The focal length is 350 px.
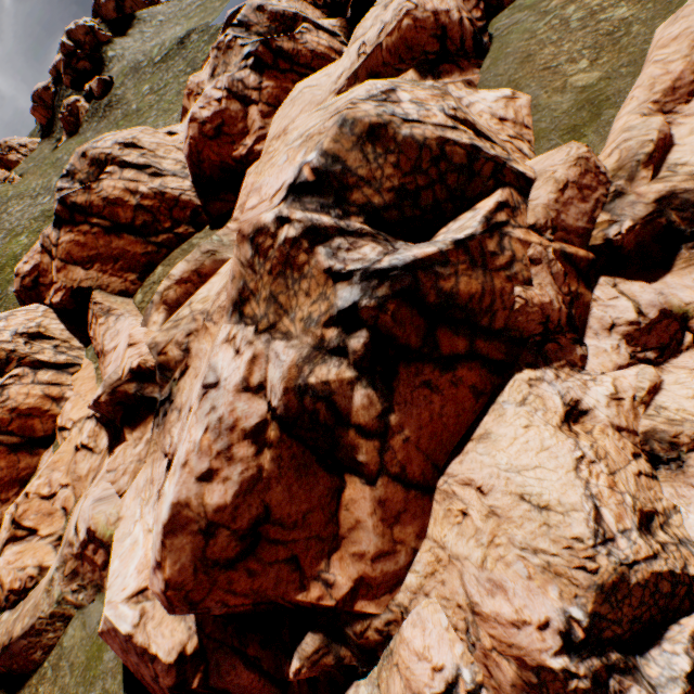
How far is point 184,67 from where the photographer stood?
4572cm

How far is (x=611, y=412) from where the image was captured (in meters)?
7.75

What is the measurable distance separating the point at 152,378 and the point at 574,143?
18407 mm

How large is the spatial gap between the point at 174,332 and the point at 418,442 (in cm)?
1262

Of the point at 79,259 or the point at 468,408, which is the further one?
the point at 79,259

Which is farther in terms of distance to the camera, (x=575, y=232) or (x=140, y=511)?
(x=140, y=511)

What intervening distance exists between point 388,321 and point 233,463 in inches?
189

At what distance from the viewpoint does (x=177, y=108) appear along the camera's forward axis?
1594 inches

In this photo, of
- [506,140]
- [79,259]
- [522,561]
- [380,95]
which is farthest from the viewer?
[79,259]

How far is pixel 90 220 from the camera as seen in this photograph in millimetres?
25031

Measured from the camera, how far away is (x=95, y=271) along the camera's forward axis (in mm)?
25094

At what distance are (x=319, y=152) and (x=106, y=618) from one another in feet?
49.2

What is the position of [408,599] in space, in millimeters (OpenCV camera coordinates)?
(1328, 5466, 7523)

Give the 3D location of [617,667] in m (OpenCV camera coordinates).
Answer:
(4.16, 4.93, 5.34)

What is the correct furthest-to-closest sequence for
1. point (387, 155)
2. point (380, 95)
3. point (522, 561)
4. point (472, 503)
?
point (380, 95)
point (387, 155)
point (472, 503)
point (522, 561)

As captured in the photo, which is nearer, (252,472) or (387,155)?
(252,472)

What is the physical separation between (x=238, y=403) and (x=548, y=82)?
1781 cm

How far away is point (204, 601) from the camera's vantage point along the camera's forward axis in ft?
26.5

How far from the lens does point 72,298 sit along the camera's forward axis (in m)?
25.0

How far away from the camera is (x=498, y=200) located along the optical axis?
8742mm

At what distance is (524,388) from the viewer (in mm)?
7984

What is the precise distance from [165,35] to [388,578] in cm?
7763

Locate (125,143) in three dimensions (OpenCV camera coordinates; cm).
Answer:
(-1733, -1589, 2712)
